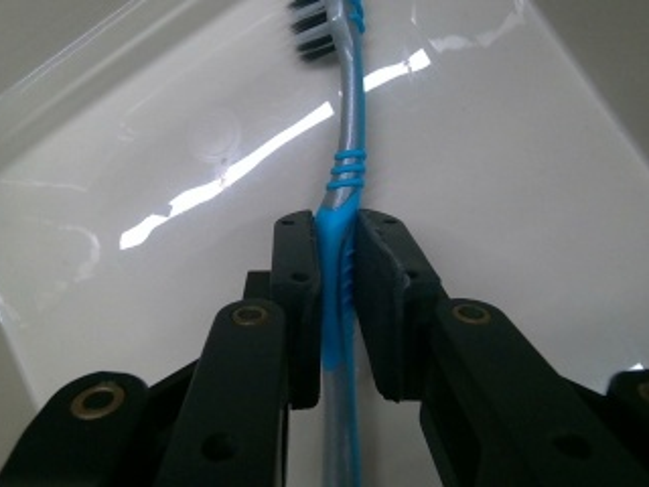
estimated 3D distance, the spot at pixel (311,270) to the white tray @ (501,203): 5.9 centimeters
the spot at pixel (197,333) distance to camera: 12.2 centimeters
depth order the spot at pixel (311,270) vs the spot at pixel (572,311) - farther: the spot at pixel (572,311)
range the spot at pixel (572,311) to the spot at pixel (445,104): 6.0 centimeters
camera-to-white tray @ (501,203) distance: 11.2 centimeters
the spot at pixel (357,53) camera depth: 11.2 centimeters
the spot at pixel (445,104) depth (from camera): 11.5 centimeters
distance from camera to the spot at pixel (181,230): 12.4 centimeters
